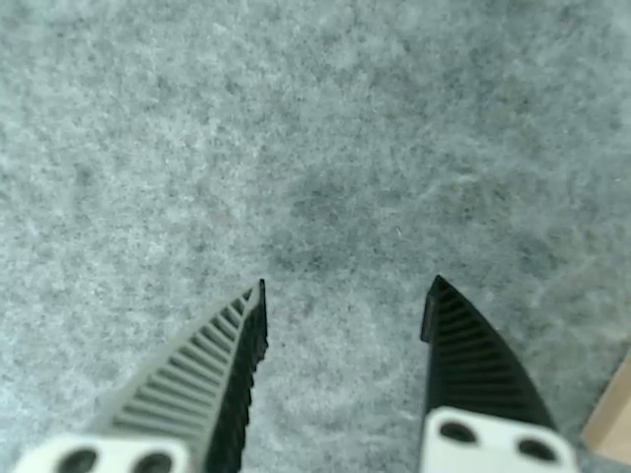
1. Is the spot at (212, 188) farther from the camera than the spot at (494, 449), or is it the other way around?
The spot at (212, 188).
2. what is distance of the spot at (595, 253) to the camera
Roughly 5.5 inches.
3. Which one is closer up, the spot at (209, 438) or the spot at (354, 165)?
That's the spot at (209, 438).
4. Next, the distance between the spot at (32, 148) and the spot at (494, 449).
5.2 inches or so.
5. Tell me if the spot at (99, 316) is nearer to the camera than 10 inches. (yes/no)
yes
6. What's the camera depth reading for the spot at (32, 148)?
It's about 4.8 inches away.
